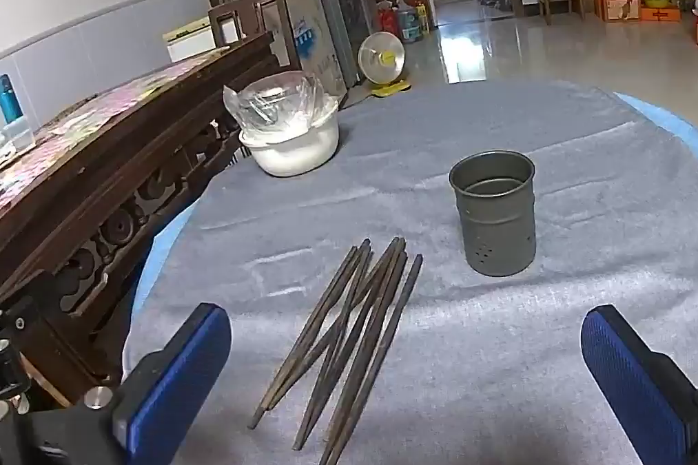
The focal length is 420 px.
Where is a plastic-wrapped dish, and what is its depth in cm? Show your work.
Pixel: (288, 127)
Edges: (273, 75), (302, 174)
Size in pixels = sqrt((302 - 273)^2 + (174 - 75)^2) = 103 px
True size ≈ 17.2 cm
Distance = focal length * true size / size in pixels = 420 * 17.2 / 103 = 70.1 cm
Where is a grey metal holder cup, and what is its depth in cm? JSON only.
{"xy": [494, 213], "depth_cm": 36.2}
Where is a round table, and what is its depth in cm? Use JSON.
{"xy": [637, 262], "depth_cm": 36.0}
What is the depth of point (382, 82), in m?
2.784
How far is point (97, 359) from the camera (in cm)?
45.9
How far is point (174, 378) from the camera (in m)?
0.078
